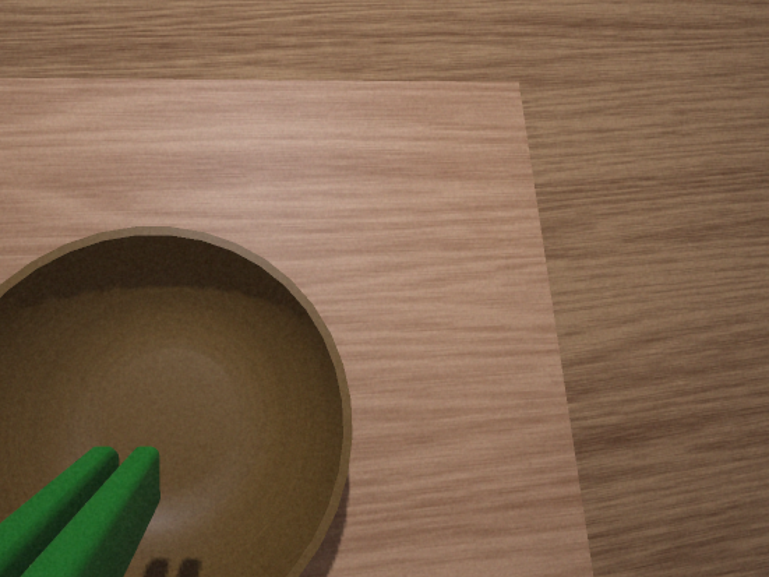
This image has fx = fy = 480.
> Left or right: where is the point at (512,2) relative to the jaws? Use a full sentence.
Measured against the claw, the point at (512,2) lies right.
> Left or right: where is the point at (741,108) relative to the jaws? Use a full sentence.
Measured against the claw, the point at (741,108) lies right.
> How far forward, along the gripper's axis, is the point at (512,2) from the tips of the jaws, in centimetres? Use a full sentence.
The point at (512,2) lies ahead of the gripper tips, along the gripper axis, by 15.0 cm.
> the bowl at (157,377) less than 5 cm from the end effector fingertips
no
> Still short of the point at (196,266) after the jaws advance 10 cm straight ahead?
no
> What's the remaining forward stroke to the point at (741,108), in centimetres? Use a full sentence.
The forward offset of the point at (741,108) from the gripper's fingertips along the approach axis is 14.7 cm.
